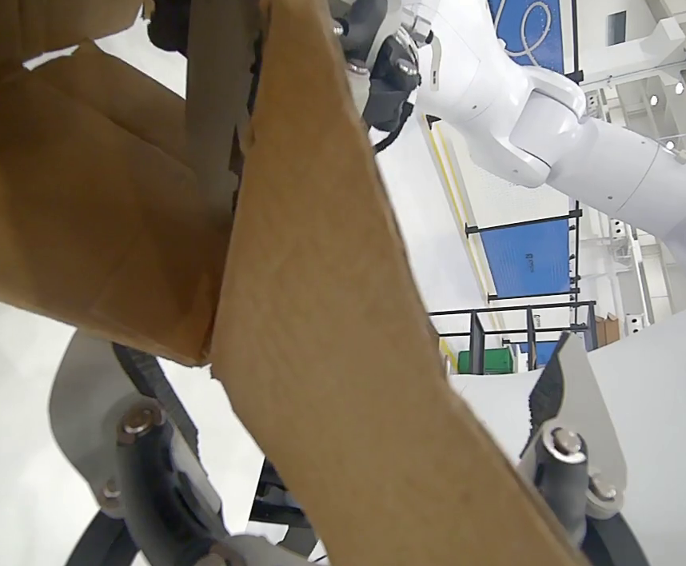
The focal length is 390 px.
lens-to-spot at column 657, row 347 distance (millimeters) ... 331
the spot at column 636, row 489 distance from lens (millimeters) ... 289
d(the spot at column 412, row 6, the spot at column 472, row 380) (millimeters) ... 423
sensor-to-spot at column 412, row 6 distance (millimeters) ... 245
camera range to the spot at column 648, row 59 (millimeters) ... 4036
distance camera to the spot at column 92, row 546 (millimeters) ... 73
